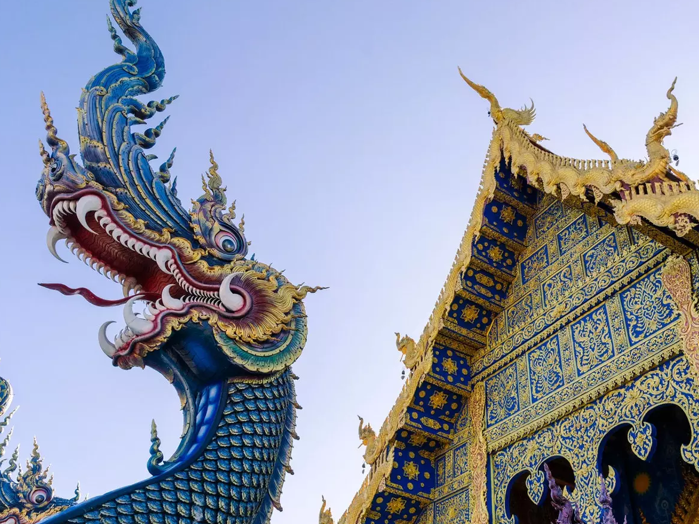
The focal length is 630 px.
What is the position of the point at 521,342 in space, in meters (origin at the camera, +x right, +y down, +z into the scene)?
(1.70, 0.79, 6.11)

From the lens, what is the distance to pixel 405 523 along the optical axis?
253 inches

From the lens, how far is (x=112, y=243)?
4902 millimetres

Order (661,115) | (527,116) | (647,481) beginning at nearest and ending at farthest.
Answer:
(661,115)
(647,481)
(527,116)

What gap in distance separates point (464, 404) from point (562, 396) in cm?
154

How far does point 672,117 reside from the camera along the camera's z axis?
422 centimetres

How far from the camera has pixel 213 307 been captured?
15.9ft

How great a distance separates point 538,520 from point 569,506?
1.26m

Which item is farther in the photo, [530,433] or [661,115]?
[530,433]

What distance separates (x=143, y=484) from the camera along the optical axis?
419 cm

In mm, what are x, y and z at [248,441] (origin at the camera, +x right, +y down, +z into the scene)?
(-731, 1304, 4635)

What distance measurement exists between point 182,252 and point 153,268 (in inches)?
9.7

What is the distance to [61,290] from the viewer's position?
4.80 m

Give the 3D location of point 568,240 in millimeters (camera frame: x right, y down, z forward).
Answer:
(2184, -217, 6141)

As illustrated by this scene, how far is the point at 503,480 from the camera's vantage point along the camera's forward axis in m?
5.59

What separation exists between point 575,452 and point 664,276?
154 centimetres

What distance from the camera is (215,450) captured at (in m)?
4.50

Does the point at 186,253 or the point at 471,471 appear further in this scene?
the point at 471,471

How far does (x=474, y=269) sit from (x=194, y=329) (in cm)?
315

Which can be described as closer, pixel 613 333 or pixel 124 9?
pixel 613 333

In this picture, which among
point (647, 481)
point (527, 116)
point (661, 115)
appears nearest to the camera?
point (661, 115)

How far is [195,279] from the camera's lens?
4.94 m

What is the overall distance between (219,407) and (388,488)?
235 centimetres
